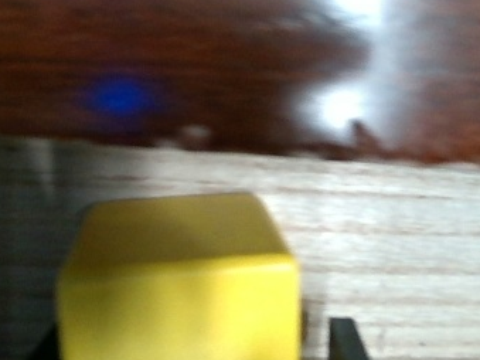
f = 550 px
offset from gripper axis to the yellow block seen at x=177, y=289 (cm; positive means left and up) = [0.4, 3.7]
